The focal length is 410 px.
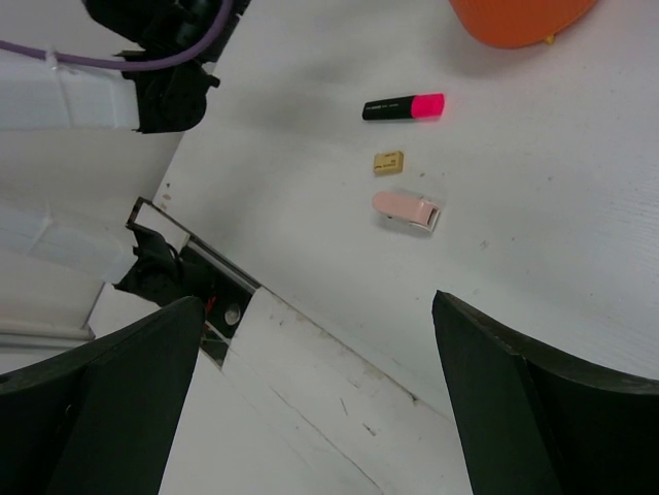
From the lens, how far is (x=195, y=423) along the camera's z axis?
1.870 ft

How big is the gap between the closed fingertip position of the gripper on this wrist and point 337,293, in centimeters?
33.2

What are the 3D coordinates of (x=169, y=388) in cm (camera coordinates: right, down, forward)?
(-4.7, 4.0, 11.7)

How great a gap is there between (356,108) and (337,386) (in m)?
0.345

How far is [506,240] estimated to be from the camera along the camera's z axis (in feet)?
1.243

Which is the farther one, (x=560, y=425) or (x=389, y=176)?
(x=389, y=176)

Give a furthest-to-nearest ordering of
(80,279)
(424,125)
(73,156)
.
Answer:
(80,279)
(73,156)
(424,125)

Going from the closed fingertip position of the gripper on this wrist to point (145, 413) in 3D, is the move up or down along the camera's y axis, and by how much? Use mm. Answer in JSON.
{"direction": "down", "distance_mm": 22}

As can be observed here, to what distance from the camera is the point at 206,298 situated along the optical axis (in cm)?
59.6

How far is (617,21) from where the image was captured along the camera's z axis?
367 mm

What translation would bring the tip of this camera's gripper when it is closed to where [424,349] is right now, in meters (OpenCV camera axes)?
(0.097, 0.078, 0.251)

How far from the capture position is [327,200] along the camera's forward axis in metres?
0.521

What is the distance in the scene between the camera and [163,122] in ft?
1.274

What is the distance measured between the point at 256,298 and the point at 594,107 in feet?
1.422

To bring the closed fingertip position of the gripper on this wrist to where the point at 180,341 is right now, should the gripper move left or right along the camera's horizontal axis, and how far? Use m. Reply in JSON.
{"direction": "left", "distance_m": 0.042}

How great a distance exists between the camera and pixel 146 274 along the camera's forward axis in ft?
1.640

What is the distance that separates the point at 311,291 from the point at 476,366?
0.402 meters

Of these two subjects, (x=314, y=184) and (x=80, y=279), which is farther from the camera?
(x=80, y=279)

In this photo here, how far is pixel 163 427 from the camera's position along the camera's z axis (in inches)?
4.46

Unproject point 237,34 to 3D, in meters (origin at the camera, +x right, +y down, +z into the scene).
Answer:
(-0.176, -0.403, 0.755)

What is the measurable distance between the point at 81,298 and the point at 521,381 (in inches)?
35.71

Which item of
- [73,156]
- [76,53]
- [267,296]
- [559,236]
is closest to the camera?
[559,236]

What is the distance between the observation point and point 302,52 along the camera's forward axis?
2.055 ft

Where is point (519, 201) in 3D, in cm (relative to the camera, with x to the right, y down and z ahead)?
(17.6, -4.6, 38.0)

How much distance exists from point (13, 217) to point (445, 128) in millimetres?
448

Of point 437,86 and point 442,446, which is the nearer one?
point 442,446

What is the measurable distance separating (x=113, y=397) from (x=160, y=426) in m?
0.028
